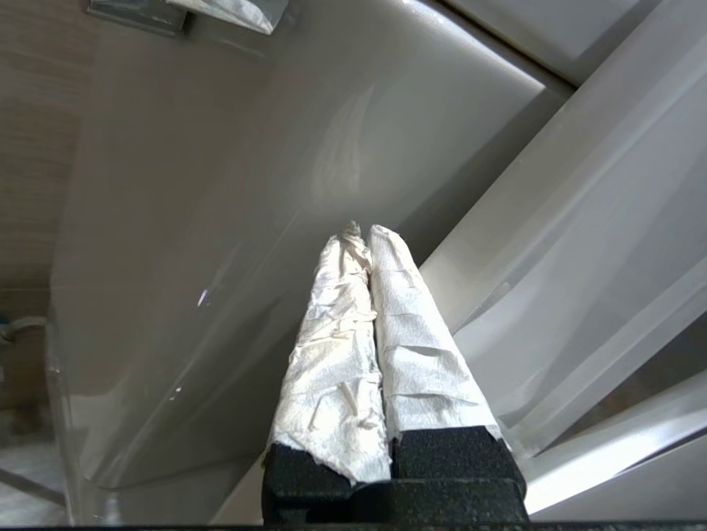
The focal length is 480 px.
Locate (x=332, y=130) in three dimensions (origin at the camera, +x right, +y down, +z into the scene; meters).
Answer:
(-0.005, -0.033, 0.119)

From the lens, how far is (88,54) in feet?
1.063

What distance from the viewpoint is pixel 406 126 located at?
118 mm

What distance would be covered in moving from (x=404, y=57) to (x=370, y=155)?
0.024 m

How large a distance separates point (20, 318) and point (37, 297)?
0.112ft

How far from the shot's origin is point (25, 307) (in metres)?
0.475

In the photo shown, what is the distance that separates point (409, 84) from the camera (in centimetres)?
11.1

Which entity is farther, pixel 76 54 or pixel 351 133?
pixel 76 54

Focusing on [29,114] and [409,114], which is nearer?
[409,114]

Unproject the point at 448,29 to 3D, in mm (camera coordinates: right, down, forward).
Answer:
(20, -51, 106)

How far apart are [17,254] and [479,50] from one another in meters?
0.464

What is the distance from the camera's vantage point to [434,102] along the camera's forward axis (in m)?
0.116

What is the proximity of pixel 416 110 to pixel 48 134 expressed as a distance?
1.147 ft

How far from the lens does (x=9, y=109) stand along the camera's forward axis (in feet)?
1.060

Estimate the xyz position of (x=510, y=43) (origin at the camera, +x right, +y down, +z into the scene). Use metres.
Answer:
(0.036, -0.051, 0.113)

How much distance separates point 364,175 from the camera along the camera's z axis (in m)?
0.124

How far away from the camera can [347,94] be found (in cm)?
11.3

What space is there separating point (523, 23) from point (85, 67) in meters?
0.328

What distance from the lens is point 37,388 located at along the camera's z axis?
2.004ft

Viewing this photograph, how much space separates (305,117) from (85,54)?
0.952ft
